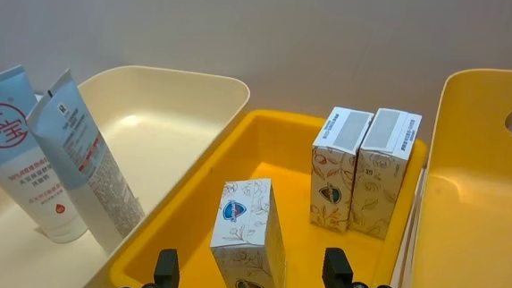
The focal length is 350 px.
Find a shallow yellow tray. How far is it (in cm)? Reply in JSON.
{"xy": [269, 144], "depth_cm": 40.2}
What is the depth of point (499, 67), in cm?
30.1
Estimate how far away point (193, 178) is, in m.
0.319
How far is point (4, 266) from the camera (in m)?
0.372
